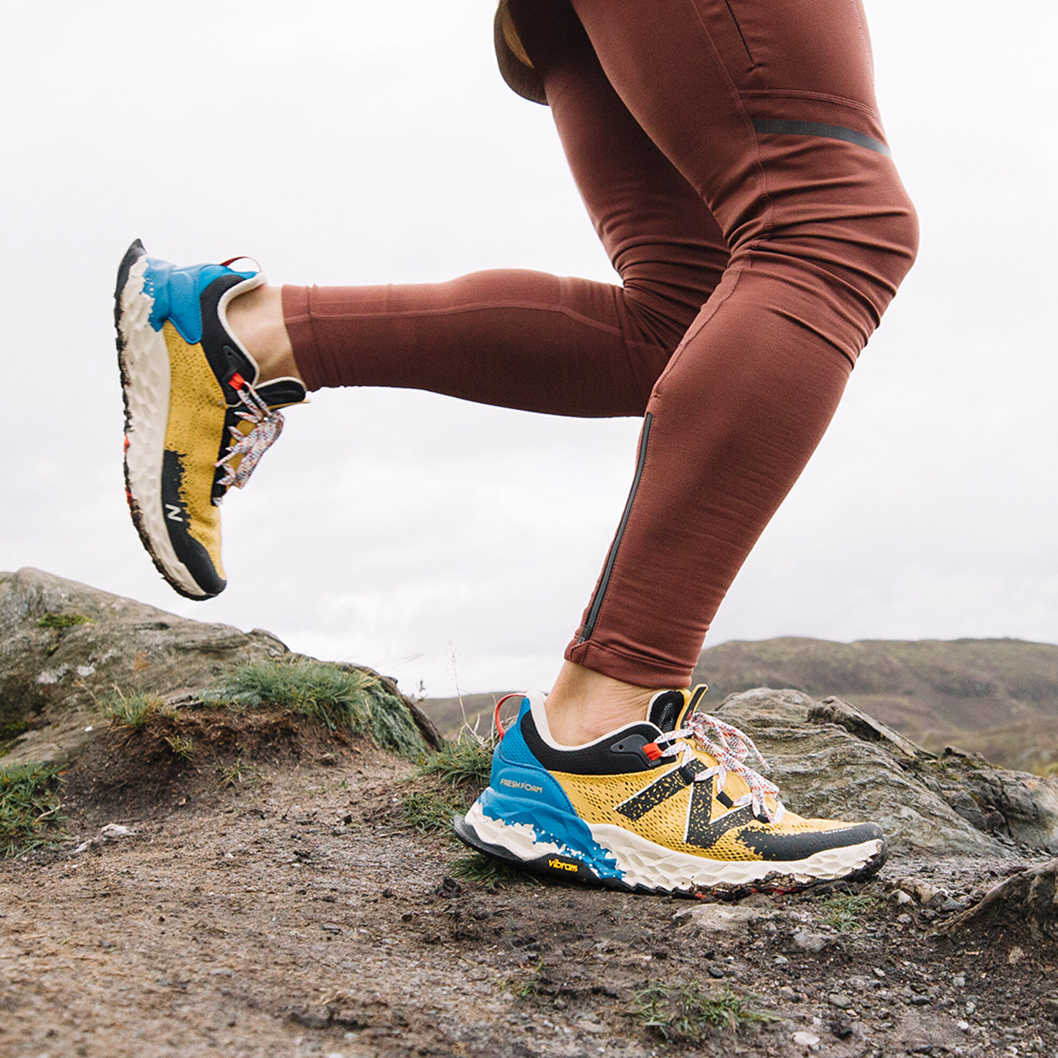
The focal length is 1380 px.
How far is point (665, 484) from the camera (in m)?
0.913
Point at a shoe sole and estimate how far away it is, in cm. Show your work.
Location: (663, 861)
Opposite edges: (457, 836), (873, 874)
Size in pixels = √((873 − 457)² + (874 − 836)²) = 418 px
Real size ≈ 29.0 cm
Depth = focal length × real size / size in pixels = 1380 × 29.0 / 418 = 95.7 cm
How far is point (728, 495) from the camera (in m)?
0.907
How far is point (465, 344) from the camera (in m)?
1.011
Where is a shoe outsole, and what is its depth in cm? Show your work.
Location: (608, 882)
Opposite edges: (456, 835), (872, 876)
Size in pixels = √((872 − 456)² + (876 − 835)²) = 418 px
Real size ≈ 29.0 cm
Depth = focal length × real size / size in pixels = 1380 × 29.0 / 418 = 95.7 cm
